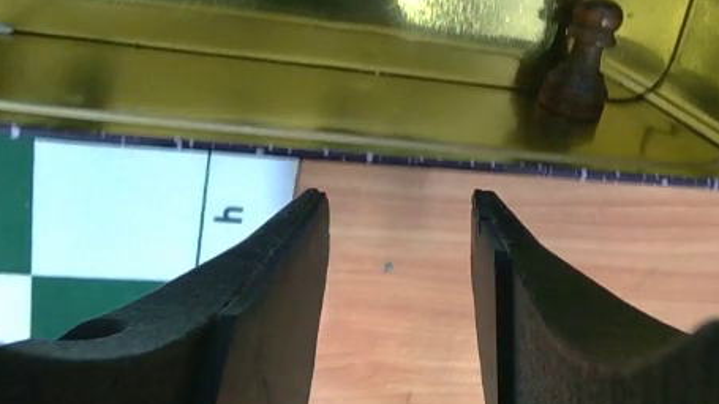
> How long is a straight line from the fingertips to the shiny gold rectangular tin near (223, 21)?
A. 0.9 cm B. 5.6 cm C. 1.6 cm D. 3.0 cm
B
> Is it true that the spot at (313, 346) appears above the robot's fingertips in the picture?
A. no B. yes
A
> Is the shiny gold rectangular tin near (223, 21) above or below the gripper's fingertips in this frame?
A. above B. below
A
